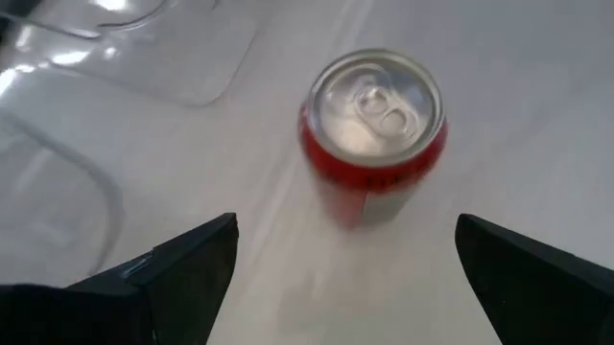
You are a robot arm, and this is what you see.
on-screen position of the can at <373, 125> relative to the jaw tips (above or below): above
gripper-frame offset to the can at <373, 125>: right by 2cm; up by 3cm; forward by 3cm
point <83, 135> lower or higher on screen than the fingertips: higher
